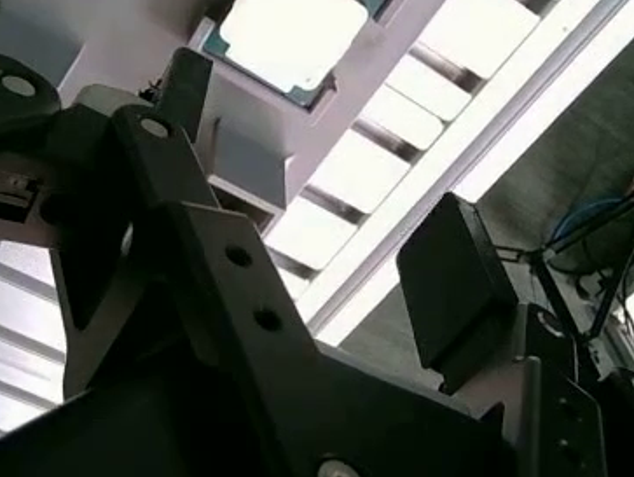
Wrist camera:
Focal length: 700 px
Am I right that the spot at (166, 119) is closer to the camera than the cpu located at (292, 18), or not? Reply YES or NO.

YES

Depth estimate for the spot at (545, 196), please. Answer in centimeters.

135.0 cm

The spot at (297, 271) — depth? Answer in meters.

0.344 m

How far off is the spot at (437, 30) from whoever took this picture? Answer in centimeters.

26.9 cm

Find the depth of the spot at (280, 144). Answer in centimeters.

28.9 cm

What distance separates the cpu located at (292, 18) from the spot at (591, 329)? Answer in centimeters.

97.1 cm

